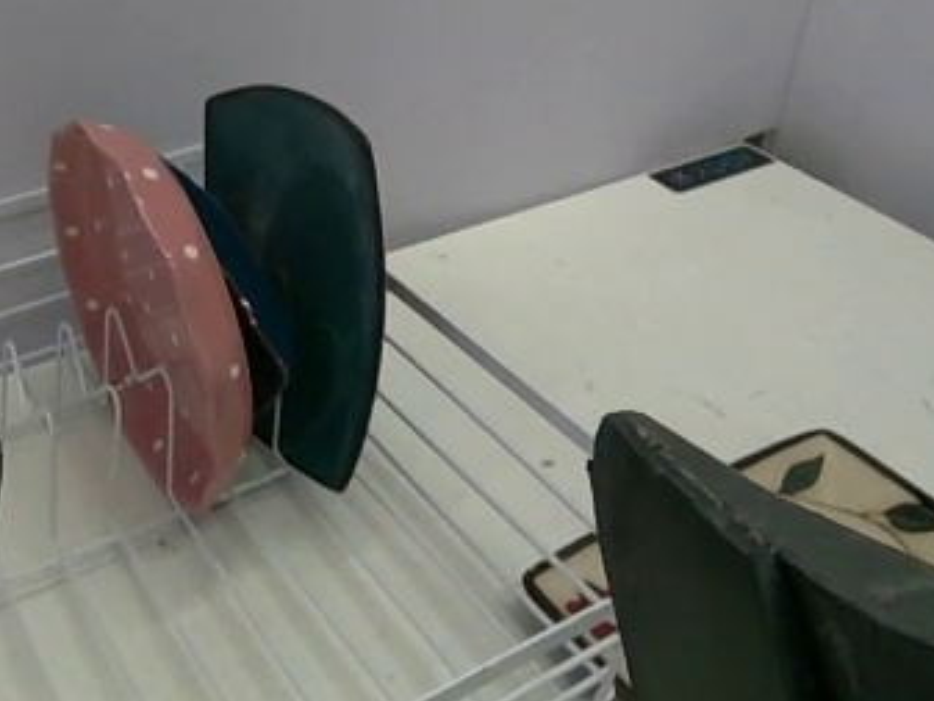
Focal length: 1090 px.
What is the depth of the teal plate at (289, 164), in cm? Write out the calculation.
Real size: about 19.0 cm
Edge pixels: (280, 89), (327, 485)
Size in the image = sqrt((327 - 280)^2 + (485 - 89)^2) = 399 px
Distance from the camera = focal length * real size / size in the image = 1090 * 19.0 / 399 = 51.9 cm
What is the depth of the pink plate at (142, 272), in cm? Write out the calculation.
Real size: about 17.2 cm
Edge pixels: (84, 122), (221, 487)
Size in the image = sqrt((221 - 84)^2 + (487 - 122)^2) = 390 px
Distance from the camera = focal length * real size / size in the image = 1090 * 17.2 / 390 = 48.1 cm
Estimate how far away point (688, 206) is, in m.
0.807
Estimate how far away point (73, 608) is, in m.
0.504
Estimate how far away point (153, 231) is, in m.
0.443
